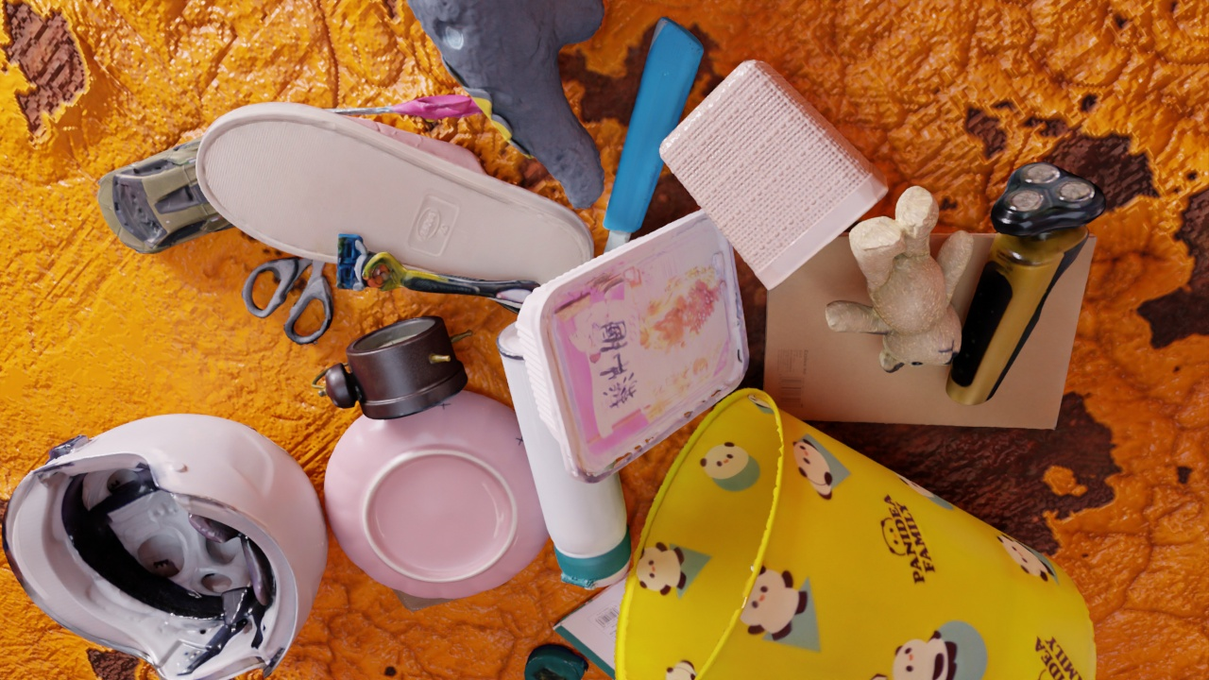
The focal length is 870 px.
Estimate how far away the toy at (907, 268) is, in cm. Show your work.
Edge pixels: (913, 185), (912, 365)
Actual size across the line of sight ≈ 11.1 cm
Size in the image = sqrt((913 - 912)^2 + (365 - 185)^2) = 180 px
Depth = focal length * actual size / size in the image = 870 * 11.1 / 180 = 53.6 cm
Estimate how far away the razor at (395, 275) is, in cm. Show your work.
Edge pixels: (337, 260), (538, 284)
Actual size across the line of sight ≈ 13.9 cm
Size in the image = sqrt((538 - 337)^2 + (284 - 260)^2) = 202 px
Depth = focal length * actual size / size in the image = 870 * 13.9 / 202 = 59.9 cm
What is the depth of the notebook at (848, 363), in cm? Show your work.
Edge pixels: (766, 317), (1077, 330)
Actual size across the line of sight ≈ 22.1 cm
Size in the image = sqrt((1077 - 766)^2 + (330 - 317)^2) = 311 px
Depth = focal length * actual size / size in the image = 870 * 22.1 / 311 = 61.8 cm
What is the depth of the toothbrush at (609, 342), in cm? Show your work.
Edge pixels: (519, 351), (728, 351)
Actual size across the line of sight ≈ 15.8 cm
Size in the image = 728 - 519 = 209 px
Depth = focal length * actual size / size in the image = 870 * 15.8 / 209 = 65.8 cm
